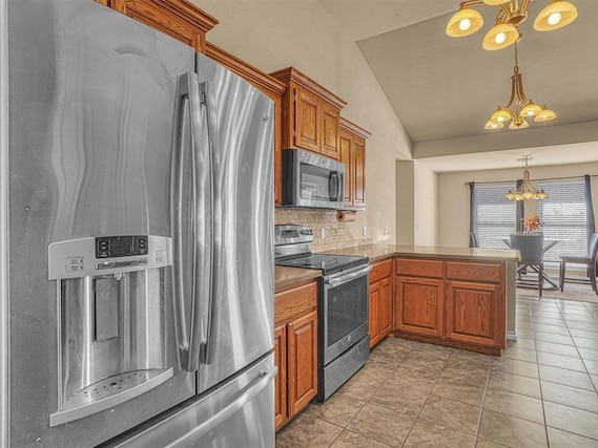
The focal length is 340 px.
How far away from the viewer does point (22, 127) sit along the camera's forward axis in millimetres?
741

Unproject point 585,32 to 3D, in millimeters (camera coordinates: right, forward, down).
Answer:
(3291, 3910, -2205)

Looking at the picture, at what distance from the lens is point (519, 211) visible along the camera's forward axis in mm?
7944

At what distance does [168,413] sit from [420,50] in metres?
4.95

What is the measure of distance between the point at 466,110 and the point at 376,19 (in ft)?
7.95

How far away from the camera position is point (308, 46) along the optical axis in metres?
3.50

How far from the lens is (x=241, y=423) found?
1.31 m

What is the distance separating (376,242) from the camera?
16.2 feet

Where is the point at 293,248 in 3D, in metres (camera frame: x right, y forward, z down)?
(-0.04, 2.85, 0.20)

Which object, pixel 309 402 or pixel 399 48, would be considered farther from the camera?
pixel 399 48

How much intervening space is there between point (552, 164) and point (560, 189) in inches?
24.0

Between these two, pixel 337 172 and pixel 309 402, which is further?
pixel 337 172

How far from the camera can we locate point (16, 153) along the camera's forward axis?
28.9 inches

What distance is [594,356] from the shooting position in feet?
10.3

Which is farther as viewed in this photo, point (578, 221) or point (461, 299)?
point (578, 221)

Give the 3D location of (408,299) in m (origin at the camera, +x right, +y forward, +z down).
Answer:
(1.14, 3.57, 0.79)

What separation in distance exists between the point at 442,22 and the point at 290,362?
13.8 ft

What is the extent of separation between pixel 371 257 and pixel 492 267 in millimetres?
1135

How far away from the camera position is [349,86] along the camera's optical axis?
4.34 m

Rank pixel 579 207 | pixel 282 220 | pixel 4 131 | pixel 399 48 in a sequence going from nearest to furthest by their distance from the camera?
pixel 4 131, pixel 282 220, pixel 399 48, pixel 579 207

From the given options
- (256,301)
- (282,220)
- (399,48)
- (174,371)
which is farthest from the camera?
(399,48)

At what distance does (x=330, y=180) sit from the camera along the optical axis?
3061 mm

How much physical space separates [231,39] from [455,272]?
285cm
